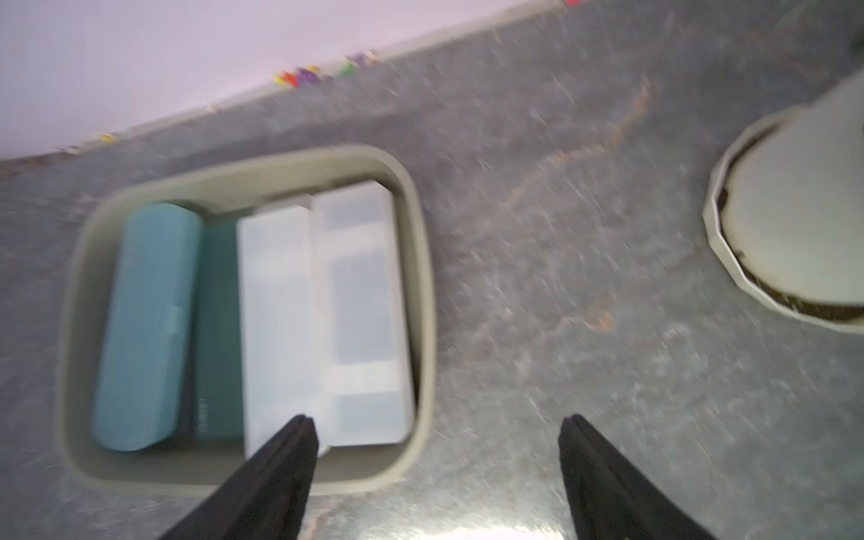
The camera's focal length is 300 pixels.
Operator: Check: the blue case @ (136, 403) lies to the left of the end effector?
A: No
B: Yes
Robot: B
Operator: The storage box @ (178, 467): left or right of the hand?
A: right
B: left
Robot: B
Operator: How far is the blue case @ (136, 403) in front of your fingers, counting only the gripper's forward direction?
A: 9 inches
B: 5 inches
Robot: B
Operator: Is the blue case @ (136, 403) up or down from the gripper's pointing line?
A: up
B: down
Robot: B
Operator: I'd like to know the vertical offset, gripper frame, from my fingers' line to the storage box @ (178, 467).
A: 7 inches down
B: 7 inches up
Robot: A
